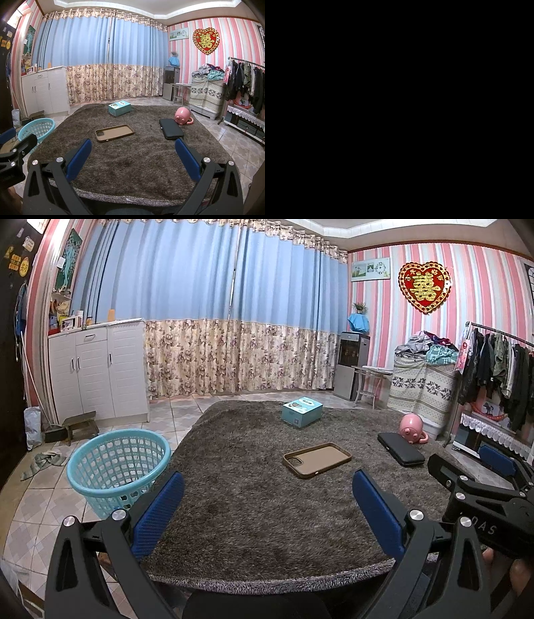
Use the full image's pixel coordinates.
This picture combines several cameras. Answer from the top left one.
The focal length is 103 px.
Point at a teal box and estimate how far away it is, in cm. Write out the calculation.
Position in the image: (119, 108)
Opposite edges: (108, 112), (130, 104)
Size in pixels = √((130 − 108)² + (112 − 104)²) = 23 px
Real size ≈ 12.9 cm
Distance from the camera = focal length × real size ÷ size in pixels = 103 × 12.9 ÷ 23 = 57.8 cm
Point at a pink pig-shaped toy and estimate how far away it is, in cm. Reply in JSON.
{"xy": [182, 115], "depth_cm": 44.9}
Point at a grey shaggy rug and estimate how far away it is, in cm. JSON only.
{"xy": [132, 161], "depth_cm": 25.4}
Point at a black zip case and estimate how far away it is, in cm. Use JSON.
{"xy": [170, 128], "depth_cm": 40.4}
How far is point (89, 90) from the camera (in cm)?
230.7
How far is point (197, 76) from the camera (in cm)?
179.8
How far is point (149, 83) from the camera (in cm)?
294.9
